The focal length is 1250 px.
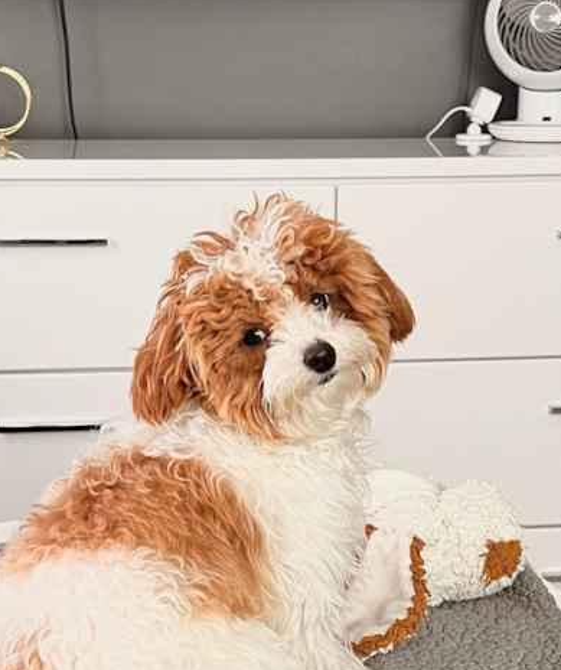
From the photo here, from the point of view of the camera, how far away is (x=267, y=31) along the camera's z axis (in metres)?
2.72

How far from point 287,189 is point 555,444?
27.1 inches

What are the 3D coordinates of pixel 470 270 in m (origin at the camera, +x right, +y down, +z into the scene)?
(0.34, -0.12, 2.25)

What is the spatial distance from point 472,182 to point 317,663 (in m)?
1.28

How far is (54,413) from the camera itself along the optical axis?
225cm

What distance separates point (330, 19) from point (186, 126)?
393mm

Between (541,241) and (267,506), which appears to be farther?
(541,241)

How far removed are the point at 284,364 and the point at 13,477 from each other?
1.36 m

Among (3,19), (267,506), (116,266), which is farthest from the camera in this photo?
(3,19)

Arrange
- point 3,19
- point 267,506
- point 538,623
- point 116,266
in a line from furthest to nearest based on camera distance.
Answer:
point 3,19
point 116,266
point 538,623
point 267,506

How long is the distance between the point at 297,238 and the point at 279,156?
3.99 feet

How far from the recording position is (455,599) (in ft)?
4.50

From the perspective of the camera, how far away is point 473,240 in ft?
7.36

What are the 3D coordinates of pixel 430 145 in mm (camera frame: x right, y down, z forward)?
(303, -383, 2523)

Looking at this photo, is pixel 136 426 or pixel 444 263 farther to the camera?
pixel 444 263

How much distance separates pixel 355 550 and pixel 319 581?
83 mm

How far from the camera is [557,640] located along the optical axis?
4.23 feet

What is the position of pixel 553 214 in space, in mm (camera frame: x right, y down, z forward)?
(490, -217, 2254)

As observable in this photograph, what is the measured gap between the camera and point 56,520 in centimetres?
105

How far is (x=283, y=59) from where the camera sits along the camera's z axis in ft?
8.97

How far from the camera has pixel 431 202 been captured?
2.22m

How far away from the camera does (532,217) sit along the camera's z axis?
7.38 ft
